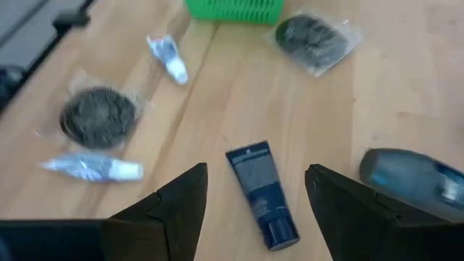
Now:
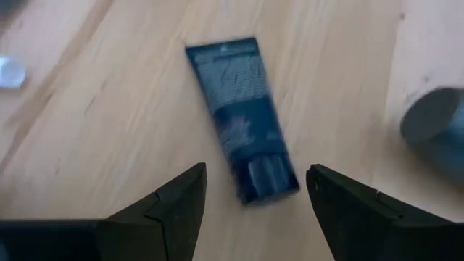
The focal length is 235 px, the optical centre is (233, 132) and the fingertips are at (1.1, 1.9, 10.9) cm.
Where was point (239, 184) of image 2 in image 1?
[264, 236]
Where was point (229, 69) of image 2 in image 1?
[253, 166]
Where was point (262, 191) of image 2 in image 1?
[278, 240]
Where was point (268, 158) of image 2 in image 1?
[280, 220]
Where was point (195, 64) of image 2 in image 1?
[233, 164]
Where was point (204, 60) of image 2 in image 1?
[237, 160]
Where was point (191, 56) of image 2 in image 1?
[230, 158]
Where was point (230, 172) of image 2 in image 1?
[260, 228]
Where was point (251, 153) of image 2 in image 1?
[270, 219]
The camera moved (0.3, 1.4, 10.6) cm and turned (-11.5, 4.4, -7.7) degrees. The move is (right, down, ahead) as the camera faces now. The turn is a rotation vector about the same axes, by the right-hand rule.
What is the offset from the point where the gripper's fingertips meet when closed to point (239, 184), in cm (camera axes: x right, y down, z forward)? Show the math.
Match in image 1: (264, 236)
Lens distortion: too large to triangulate
Depth ≈ 10.3 cm
Right of the camera = (x - centre x) * depth / focal length = (239 - 233) * 10.3 / 235 = 0.3 cm
Down from the camera = (y - centre y) * depth / focal length = (184 - 132) * 10.3 / 235 = 2.3 cm
Offset = (right, down, depth) - fingertips = (0.3, 2.3, 10.3) - (1.1, 1.9, 10.9) = (-0.8, 0.4, -0.6) cm
Between the fingers? yes
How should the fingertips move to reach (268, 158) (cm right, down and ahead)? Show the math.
Match in image 1: (280, 220)
Lens distortion: too large to triangulate
Depth ≈ 10.4 cm
Right of the camera = (x - centre x) * depth / focal length = (268 - 233) * 10.4 / 235 = 1.5 cm
Down from the camera = (y - centre y) * depth / focal length = (158 - 132) * 10.4 / 235 = 1.2 cm
Offset = (right, down, depth) - fingertips = (1.5, 1.2, 10.4) - (1.1, 1.9, 10.9) = (0.4, -0.7, -0.5) cm
Between the fingers? yes
